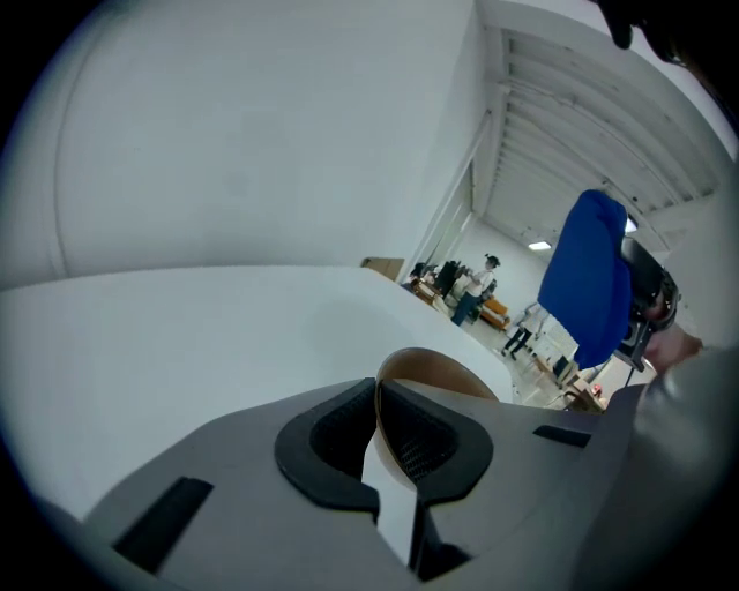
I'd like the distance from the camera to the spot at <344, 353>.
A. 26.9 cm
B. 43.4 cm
A. 26.9 cm
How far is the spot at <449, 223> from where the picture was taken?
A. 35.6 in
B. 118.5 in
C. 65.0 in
B. 118.5 in
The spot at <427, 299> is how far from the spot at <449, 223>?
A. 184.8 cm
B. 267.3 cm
A. 184.8 cm
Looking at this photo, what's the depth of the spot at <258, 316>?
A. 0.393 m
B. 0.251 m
B. 0.251 m
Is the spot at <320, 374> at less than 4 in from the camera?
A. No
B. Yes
A. No
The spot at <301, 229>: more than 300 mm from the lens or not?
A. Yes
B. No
A. Yes
